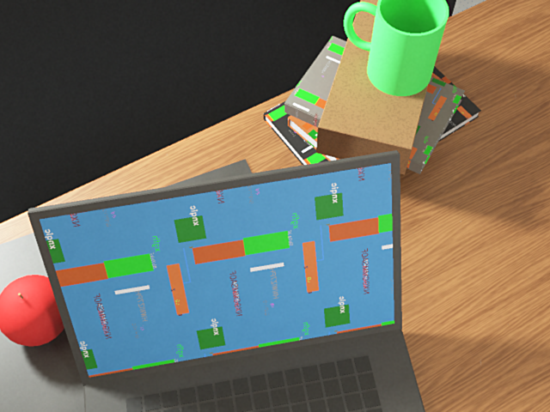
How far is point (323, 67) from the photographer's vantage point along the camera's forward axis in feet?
2.978

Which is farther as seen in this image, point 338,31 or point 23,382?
point 338,31

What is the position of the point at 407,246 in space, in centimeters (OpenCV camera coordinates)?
(15.9, 4.9, 83.5)

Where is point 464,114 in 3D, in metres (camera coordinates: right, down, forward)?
(0.249, -0.120, 0.913)

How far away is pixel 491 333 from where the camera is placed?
78.0cm

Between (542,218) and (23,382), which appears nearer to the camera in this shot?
(23,382)

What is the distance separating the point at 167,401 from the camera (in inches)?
28.80

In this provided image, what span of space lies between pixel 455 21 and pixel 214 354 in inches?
23.71

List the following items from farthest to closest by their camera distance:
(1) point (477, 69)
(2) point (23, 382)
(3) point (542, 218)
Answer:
(1) point (477, 69), (3) point (542, 218), (2) point (23, 382)

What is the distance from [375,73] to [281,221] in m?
0.238

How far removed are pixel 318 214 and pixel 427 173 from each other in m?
0.259

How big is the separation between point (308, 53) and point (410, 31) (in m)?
0.619

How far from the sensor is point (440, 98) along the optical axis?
2.888 feet

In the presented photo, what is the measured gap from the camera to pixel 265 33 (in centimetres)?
130.4

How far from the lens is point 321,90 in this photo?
88.9cm

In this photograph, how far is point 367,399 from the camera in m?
0.730

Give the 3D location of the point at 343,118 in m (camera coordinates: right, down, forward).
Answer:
(0.079, -0.101, 0.800)

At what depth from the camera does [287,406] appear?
729 mm

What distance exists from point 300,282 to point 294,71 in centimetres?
81.4

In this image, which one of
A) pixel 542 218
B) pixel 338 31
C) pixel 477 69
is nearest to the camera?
pixel 542 218

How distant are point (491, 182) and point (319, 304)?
0.299 metres

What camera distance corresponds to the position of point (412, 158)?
0.836 metres
